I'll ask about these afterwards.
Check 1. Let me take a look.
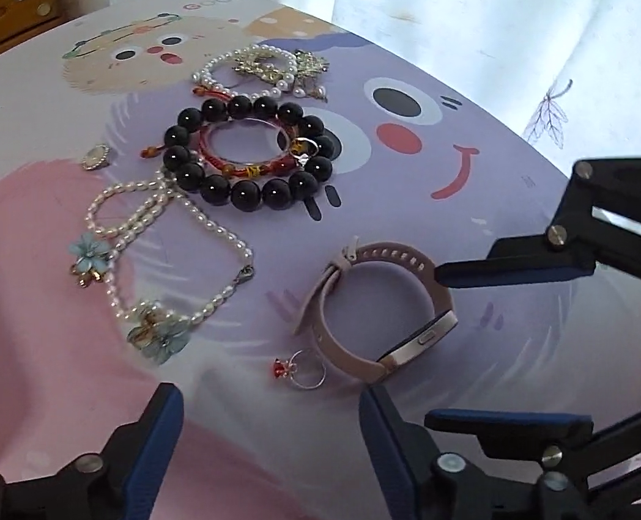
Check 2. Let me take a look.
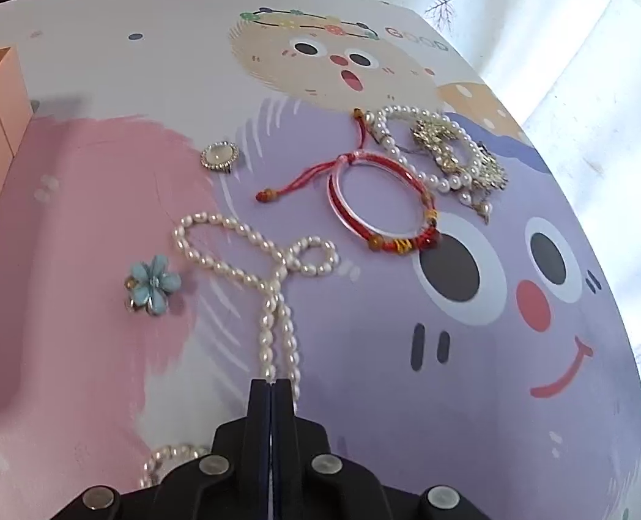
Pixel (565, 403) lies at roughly 18 cm from the camera.
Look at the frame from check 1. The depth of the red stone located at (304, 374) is 15 cm.
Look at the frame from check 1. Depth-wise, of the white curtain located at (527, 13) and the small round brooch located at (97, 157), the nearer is the small round brooch.
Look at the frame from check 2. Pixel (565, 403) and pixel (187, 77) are 30 cm apart.
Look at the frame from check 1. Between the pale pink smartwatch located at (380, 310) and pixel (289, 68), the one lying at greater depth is pixel (289, 68).
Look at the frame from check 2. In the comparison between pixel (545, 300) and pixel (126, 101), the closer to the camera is pixel (126, 101).
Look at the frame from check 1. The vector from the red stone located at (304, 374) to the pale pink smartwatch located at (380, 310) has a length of 5 cm.
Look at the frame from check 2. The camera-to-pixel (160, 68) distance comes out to 20 cm.
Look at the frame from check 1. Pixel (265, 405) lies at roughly 14 cm from the camera.
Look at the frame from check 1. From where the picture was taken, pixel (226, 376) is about 14 cm away.
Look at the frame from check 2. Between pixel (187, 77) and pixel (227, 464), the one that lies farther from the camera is pixel (187, 77).
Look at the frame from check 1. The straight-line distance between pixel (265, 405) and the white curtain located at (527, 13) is 34 cm.
